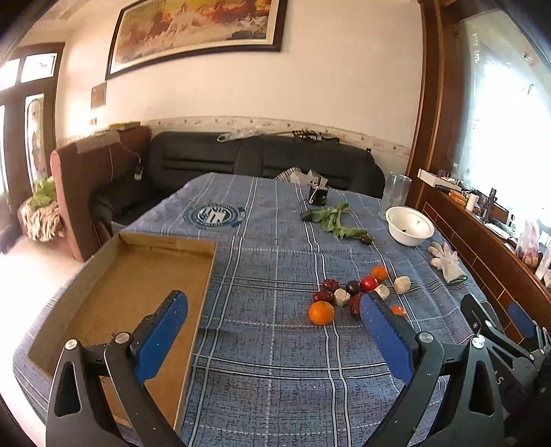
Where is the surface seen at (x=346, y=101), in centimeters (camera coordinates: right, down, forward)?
(55.6, -100.0, 135.1)

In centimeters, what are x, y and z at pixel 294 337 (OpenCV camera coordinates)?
(2.6, 13.8, 24.9)

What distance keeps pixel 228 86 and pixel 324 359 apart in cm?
181.2

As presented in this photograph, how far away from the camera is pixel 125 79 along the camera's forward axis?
1322 millimetres

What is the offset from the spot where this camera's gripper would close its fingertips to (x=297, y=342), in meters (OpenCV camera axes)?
(0.030, 0.108, 0.114)

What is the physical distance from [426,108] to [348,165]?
0.76 metres

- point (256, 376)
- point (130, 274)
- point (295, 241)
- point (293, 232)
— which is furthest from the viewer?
point (293, 232)

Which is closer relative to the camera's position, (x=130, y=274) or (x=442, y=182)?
(x=130, y=274)

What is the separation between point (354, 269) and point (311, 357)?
0.21 m

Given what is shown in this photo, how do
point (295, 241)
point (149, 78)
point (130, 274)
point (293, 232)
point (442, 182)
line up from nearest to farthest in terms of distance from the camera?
point (130, 274), point (295, 241), point (293, 232), point (442, 182), point (149, 78)

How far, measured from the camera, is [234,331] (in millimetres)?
249

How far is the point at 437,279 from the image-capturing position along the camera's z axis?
35.3 centimetres

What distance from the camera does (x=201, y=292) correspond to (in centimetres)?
29.3

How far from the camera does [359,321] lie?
281mm

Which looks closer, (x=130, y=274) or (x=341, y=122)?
(x=130, y=274)

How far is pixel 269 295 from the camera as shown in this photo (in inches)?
12.34

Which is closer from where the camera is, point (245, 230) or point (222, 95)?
point (245, 230)

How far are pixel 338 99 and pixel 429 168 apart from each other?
85.4 centimetres

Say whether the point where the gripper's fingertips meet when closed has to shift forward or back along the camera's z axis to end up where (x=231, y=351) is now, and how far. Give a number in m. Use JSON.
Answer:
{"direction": "forward", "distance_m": 0.092}

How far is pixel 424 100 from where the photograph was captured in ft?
3.23

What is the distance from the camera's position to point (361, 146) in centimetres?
148.2

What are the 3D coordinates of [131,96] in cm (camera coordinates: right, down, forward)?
(-141.6, -133.9, 142.3)

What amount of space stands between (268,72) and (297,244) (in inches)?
60.32

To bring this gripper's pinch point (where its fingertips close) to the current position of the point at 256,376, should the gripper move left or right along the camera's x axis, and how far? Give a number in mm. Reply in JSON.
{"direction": "left", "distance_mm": 20}

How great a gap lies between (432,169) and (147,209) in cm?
186.2

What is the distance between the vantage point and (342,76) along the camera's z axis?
1.25 meters

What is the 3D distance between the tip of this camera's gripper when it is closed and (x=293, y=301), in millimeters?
194
